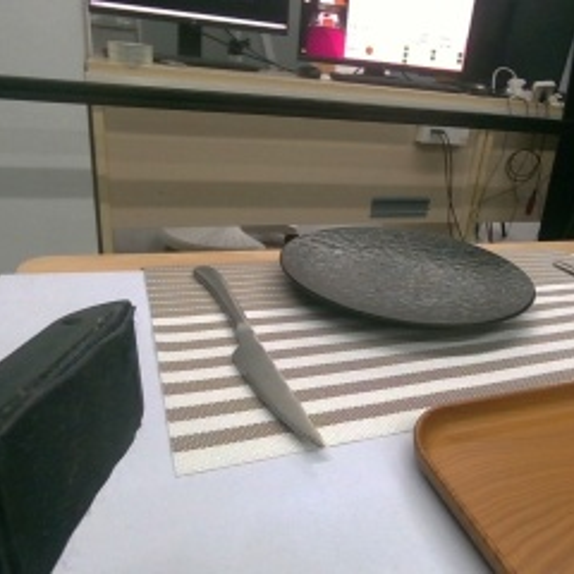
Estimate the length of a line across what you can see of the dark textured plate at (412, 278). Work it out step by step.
Physical size ~ 20.0 cm
Edge pixels: (280, 258), (534, 295)
Size in the image = sqrt((534 - 280)**2 + (295 - 258)**2) = 257 px
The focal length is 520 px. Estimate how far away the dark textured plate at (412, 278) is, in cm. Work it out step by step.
Depth = focal length * physical size / size in the image = 520 * 20.0 / 257 = 40.5 cm
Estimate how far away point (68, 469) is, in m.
0.069
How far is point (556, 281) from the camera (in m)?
0.499
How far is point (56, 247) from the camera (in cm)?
133.2
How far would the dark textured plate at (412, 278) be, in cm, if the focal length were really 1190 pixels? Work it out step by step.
Depth = focal length * physical size / size in the image = 1190 * 20.0 / 257 = 92.6 cm
